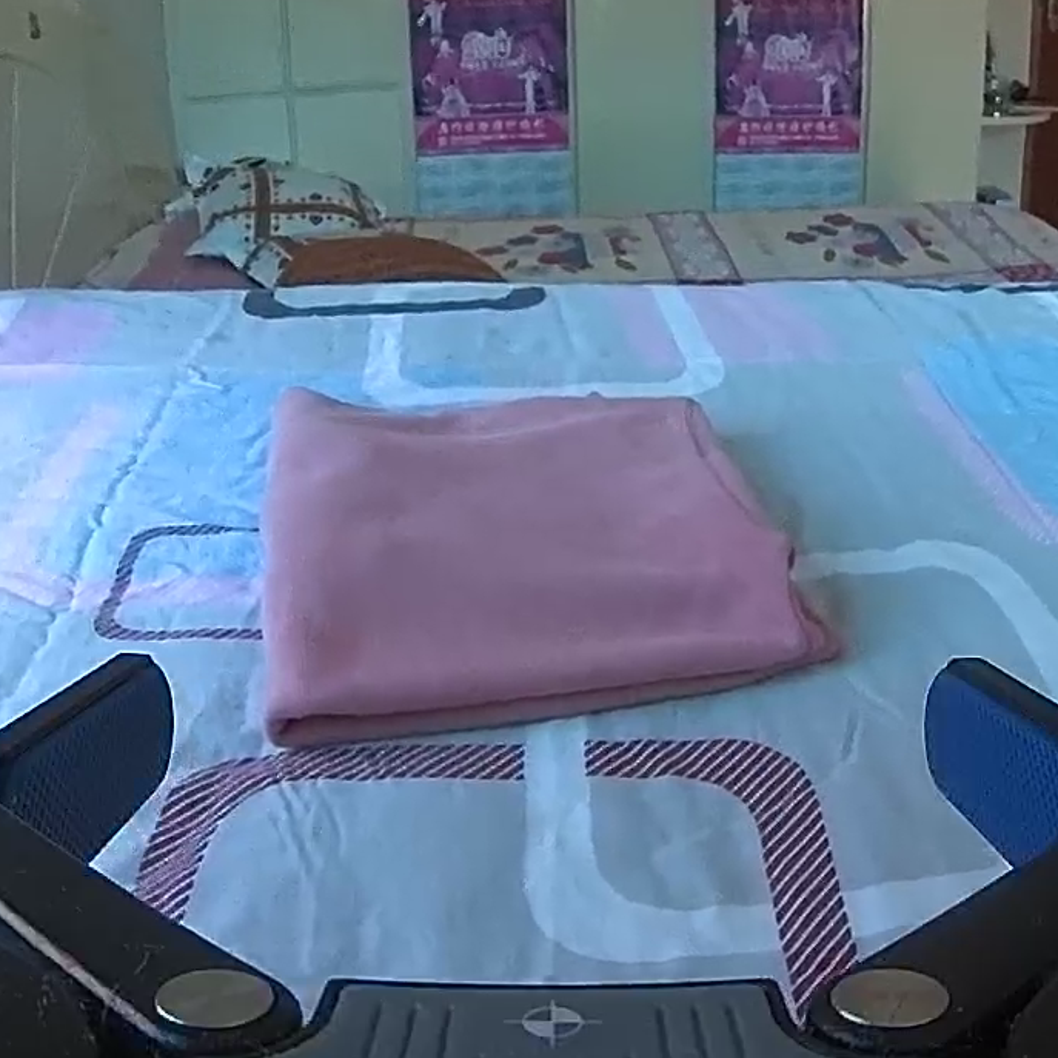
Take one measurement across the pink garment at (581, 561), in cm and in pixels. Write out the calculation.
Actual size: about 24.3 cm
Edge pixels: (261, 567), (796, 558)
Size in pixels = sqrt((796 - 261)^2 + (567 - 558)^2) = 535 px
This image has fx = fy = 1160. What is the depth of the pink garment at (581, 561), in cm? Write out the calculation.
Depth = focal length * actual size / size in pixels = 1160 * 24.3 / 535 = 52.7 cm
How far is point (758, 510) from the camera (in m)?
0.552
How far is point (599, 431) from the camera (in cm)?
66.2
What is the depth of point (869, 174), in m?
2.920
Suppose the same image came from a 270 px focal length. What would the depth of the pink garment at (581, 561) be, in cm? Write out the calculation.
Depth = focal length * actual size / size in pixels = 270 * 24.3 / 535 = 12.3 cm
